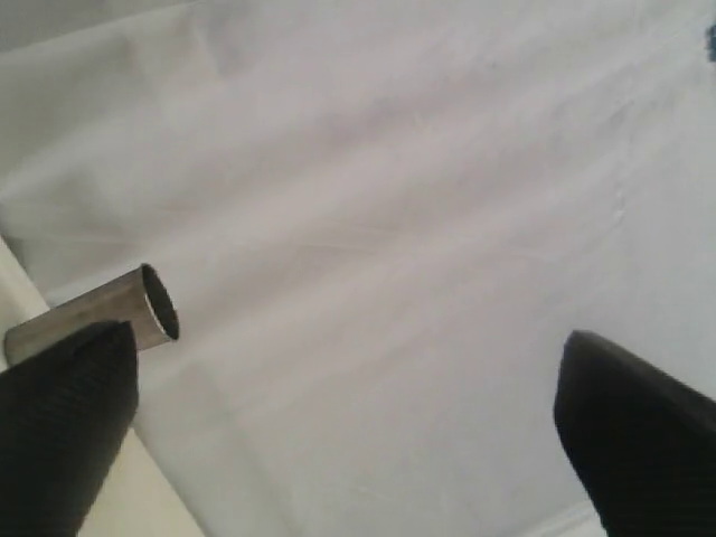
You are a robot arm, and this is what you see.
larger camera distance the spot at pixel [336, 289] or the spot at pixel [161, 99]: The spot at pixel [336, 289]
greater camera distance (the spot at pixel [528, 233], the spot at pixel [178, 167]): The spot at pixel [528, 233]
closer to camera (the spot at pixel [689, 285] vs the spot at pixel [405, 232]): The spot at pixel [405, 232]
the white cloth backdrop @ [392, 168] depth estimate: 699 mm
3D distance between the white cloth backdrop @ [392, 168] and the spot at pixel [405, 232]: 92 mm
